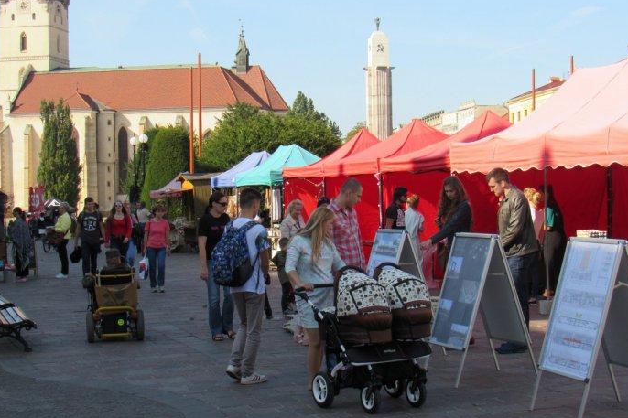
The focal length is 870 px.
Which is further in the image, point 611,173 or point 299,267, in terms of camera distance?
point 611,173

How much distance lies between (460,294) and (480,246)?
1.46ft

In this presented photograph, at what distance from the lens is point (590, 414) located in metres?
6.03

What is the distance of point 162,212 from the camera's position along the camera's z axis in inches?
610

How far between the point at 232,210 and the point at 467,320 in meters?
22.2

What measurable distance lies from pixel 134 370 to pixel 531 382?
356 cm

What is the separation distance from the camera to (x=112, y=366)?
8.29 m

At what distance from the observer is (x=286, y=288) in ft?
37.9

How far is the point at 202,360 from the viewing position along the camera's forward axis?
8496 mm

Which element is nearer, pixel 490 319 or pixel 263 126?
pixel 490 319

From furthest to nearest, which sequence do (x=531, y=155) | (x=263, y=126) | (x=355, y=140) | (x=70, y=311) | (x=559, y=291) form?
(x=263, y=126) → (x=355, y=140) → (x=70, y=311) → (x=531, y=155) → (x=559, y=291)

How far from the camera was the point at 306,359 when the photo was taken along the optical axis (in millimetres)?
8469

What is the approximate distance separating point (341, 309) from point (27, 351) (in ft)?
14.4

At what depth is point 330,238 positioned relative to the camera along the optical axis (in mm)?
6941

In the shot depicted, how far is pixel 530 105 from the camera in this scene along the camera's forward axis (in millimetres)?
74504

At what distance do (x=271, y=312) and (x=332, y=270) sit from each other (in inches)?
186

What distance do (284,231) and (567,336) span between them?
558 cm

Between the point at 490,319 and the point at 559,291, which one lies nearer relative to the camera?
the point at 559,291

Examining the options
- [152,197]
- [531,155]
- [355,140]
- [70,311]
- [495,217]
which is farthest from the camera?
[152,197]

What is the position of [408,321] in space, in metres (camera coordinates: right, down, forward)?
(0.69, 0.82, 6.29)

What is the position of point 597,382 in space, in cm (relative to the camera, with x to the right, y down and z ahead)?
(232, 142, 710)

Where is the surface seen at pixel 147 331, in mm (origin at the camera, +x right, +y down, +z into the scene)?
(-2032, 1501, 10631)

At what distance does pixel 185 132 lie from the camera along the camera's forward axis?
56308 millimetres
